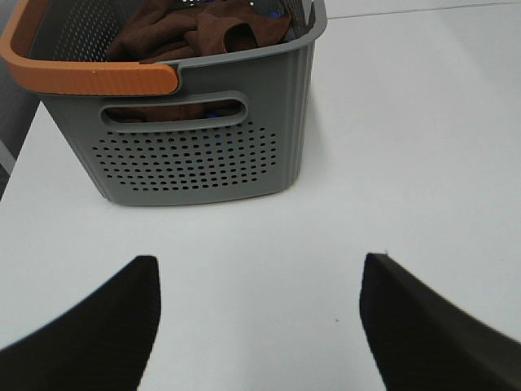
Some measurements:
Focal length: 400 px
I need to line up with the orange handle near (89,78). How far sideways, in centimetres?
12.2 cm to the left, approximately.
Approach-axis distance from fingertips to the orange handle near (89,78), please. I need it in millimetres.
About 206 mm, forward only.
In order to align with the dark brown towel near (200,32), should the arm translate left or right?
left
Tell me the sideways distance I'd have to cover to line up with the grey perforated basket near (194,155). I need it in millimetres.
Maybe 57 mm to the left.
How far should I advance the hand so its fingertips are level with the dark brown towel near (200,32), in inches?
13.0 in from the fingertips.
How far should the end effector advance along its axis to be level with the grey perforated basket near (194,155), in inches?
10.3 in more.
